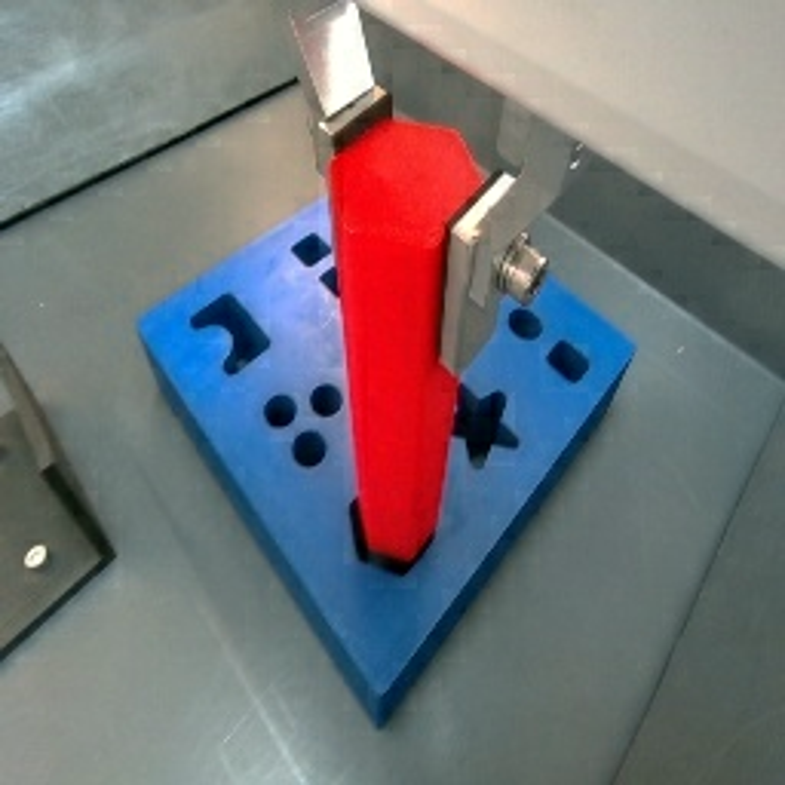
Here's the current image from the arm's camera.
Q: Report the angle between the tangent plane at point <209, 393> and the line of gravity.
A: 90 deg
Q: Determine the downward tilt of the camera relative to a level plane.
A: 51 deg
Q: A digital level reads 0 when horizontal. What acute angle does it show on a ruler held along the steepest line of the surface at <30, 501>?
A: 1 deg
